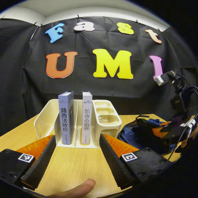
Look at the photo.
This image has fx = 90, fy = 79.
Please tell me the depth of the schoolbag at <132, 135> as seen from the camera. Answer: 35.5 centimetres.
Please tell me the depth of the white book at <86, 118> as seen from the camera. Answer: 27.4 centimetres.
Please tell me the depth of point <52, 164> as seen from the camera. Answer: 16.0 centimetres.
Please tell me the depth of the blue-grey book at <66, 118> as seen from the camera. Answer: 25.5 centimetres.
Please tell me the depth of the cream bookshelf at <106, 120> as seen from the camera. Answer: 35.8 centimetres.
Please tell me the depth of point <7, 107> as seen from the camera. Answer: 42.3 centimetres.
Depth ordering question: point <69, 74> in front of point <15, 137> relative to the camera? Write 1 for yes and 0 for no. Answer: 0
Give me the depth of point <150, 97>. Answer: 72.3 centimetres.
